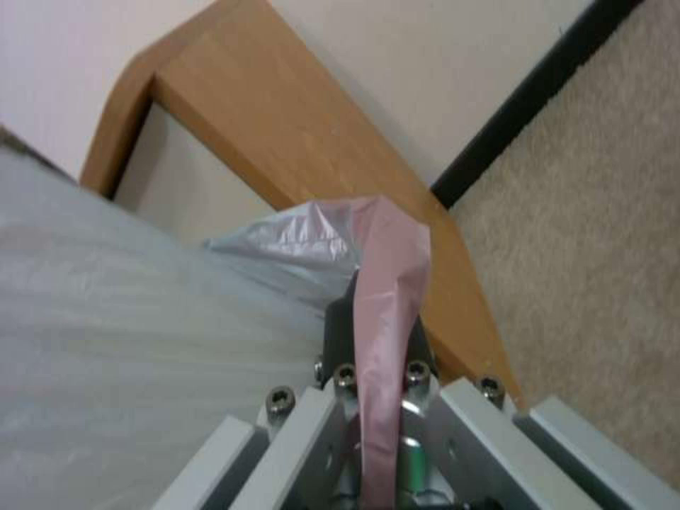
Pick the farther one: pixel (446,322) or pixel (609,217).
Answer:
Given pixel (446,322) and pixel (609,217), the farther one from the lens is pixel (609,217).
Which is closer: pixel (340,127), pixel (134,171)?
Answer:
Comparing pixel (340,127) with pixel (134,171), the nearer to the camera is pixel (134,171).
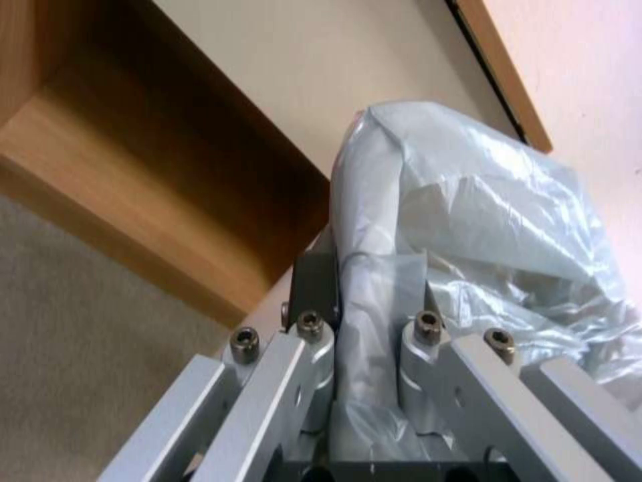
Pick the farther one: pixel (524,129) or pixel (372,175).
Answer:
Given pixel (524,129) and pixel (372,175), the farther one from the lens is pixel (524,129).
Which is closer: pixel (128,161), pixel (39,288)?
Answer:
Comparing pixel (128,161) with pixel (39,288), the nearer to the camera is pixel (39,288).
